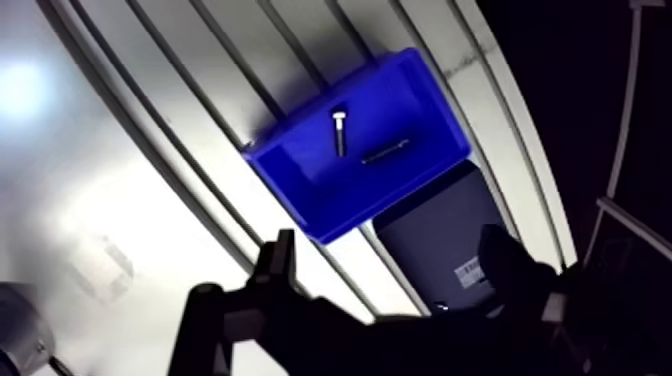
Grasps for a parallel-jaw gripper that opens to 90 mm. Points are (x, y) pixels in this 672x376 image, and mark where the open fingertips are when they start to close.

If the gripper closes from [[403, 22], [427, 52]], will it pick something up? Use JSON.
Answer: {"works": false, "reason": "slips"}

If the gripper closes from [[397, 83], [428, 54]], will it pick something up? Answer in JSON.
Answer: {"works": true}

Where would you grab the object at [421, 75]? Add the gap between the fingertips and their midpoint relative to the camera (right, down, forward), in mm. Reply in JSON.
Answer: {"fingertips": [[335, 70], [359, 101]], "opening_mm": 32, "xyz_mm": [21, -86, 304]}

